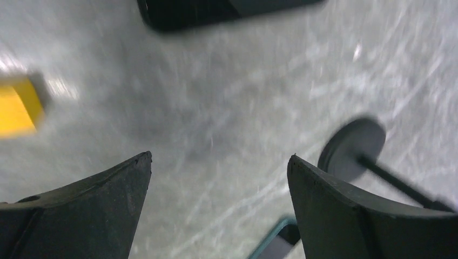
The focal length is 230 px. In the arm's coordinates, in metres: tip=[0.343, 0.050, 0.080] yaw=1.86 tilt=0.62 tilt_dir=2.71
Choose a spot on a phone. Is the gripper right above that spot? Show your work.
Phone: at (282, 238)
Going straight down, the gripper lands at: (189, 121)
Error right in the picture: about 0.134 m
Error up in the picture: about -0.220 m
Picture right, in the arm's axes = (cos(yaw), sin(yaw)) = (cos(1.86), sin(1.86)) = (-0.285, 0.958)
Picture up, in the arm's axes = (-sin(yaw), cos(yaw)) = (-0.958, -0.285)
Move = error right * picture right + error up * picture up = 0.134 * (-0.285, 0.958) + (-0.220) * (-0.958, -0.285) = (0.173, 0.191) m
Goal = tip + move = (0.343, 0.050) + (0.173, 0.191) = (0.516, 0.241) m
Length of the move = sqrt(0.173^2 + 0.191^2) = 0.258 m
Lined up (within 0.02 m)? 0.258 >= 0.02, so no
